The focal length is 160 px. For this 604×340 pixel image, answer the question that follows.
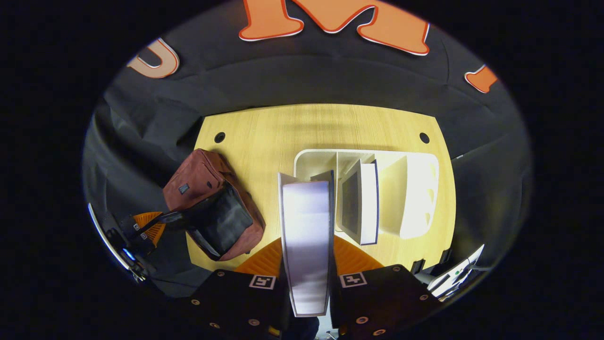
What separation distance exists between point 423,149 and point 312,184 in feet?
1.827

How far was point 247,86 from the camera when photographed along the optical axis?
35.0 centimetres

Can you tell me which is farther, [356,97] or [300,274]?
[356,97]

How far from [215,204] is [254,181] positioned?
0.482ft

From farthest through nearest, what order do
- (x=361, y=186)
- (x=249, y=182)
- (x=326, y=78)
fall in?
(x=249, y=182)
(x=326, y=78)
(x=361, y=186)

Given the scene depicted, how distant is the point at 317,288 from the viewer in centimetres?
9.3

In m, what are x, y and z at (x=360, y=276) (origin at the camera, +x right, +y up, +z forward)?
(0.033, -0.068, 0.064)

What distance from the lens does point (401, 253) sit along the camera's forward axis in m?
0.358

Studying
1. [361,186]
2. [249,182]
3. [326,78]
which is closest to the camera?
[361,186]

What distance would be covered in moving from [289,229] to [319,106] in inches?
20.17

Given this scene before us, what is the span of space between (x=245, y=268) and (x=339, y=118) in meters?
0.520

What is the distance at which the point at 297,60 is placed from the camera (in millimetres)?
253

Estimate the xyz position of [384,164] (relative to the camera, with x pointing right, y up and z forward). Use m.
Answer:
(0.209, 0.028, 0.353)

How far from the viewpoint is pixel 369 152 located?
284mm

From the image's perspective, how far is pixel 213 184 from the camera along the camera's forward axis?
1.258 feet

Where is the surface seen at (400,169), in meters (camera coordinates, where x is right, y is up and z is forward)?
(0.237, 0.013, 0.319)

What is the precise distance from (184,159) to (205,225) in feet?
1.339

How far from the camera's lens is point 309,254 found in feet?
0.318

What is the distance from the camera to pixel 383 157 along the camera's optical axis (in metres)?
0.303

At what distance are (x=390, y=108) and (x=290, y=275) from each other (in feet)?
2.109

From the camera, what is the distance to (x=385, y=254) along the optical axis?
14.38 inches

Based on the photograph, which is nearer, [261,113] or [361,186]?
[361,186]

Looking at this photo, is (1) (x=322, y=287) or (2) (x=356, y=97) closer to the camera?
(1) (x=322, y=287)
